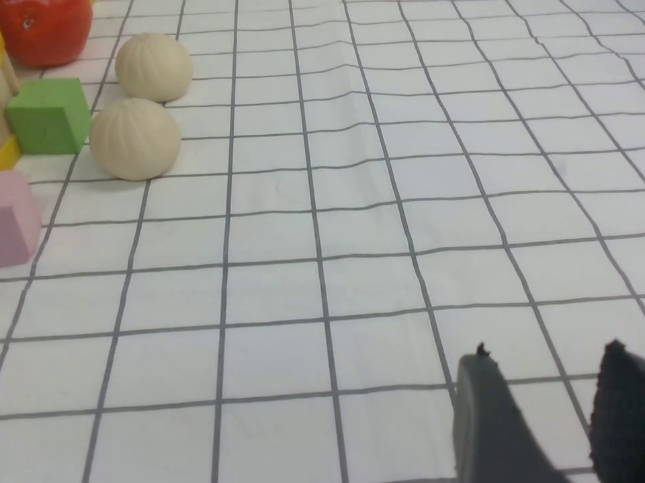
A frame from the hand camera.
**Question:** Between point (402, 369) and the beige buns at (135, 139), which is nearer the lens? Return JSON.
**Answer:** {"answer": "point (402, 369)"}

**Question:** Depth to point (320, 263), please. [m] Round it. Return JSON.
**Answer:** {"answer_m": 0.30}

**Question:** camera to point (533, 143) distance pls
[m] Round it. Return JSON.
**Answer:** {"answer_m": 0.38}

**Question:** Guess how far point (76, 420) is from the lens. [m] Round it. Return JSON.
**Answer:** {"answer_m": 0.24}

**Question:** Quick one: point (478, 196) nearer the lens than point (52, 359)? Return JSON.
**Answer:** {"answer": false}

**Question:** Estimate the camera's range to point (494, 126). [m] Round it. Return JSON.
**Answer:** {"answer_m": 0.40}

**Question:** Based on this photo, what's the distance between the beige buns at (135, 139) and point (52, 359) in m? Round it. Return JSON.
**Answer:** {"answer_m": 0.14}

